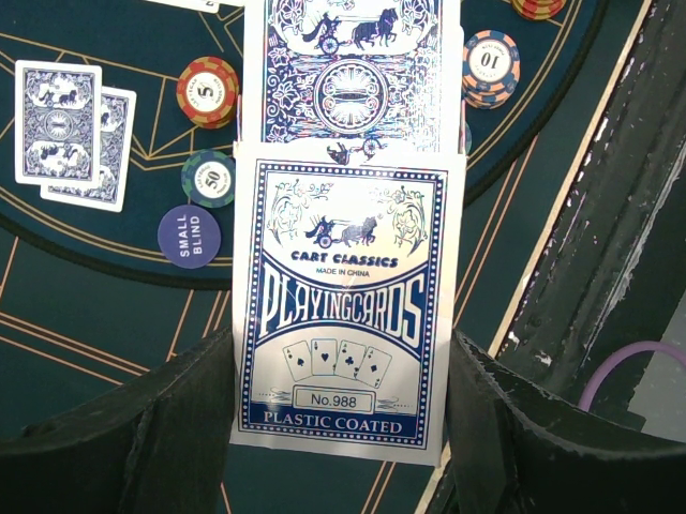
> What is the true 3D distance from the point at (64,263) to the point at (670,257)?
45.9 centimetres
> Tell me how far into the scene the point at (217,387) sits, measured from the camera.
11.5 centimetres
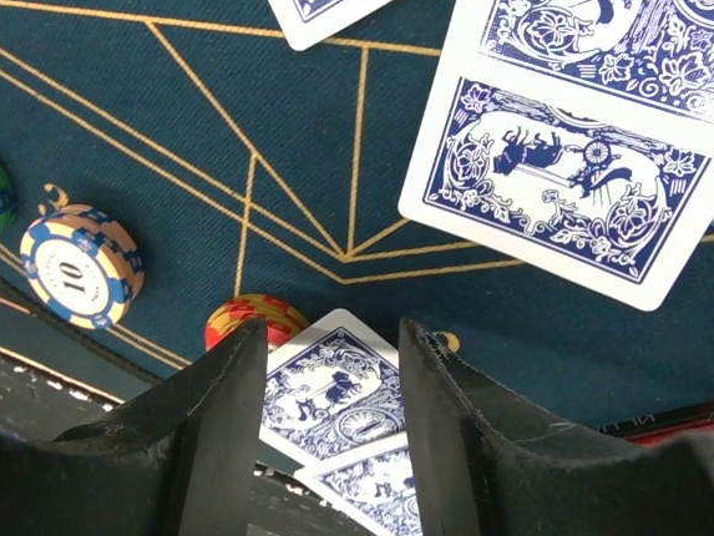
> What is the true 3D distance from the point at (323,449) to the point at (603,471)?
15.6 centimetres
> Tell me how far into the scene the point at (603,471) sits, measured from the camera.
4.3 centimetres
